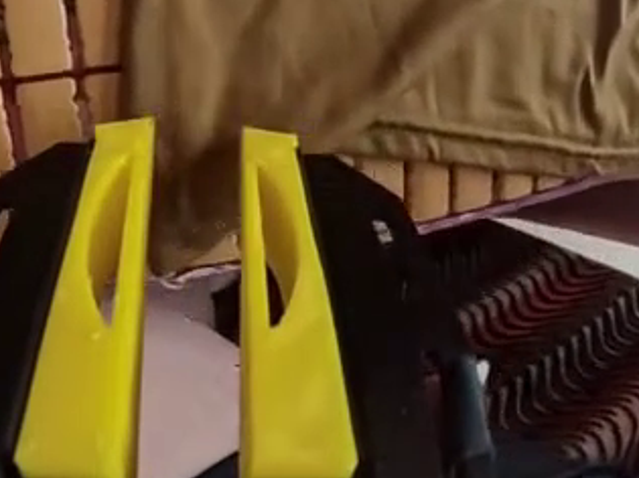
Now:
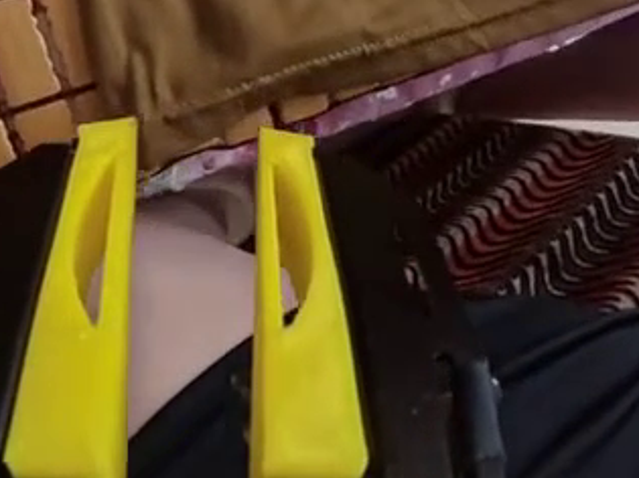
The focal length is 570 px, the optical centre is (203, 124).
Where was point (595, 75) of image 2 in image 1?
[603, 208]
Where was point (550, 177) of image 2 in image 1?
[540, 297]
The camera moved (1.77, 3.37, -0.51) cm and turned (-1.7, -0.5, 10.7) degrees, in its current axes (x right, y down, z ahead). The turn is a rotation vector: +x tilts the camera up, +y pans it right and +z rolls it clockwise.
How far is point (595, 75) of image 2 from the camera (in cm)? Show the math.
Same point in image 1: (603, 208)
Lens distortion: too large to triangulate
Depth ≈ 54.4 cm
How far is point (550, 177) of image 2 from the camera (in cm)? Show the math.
Same point in image 1: (540, 297)
Lens distortion: too large to triangulate
Depth ≈ 42.1 cm
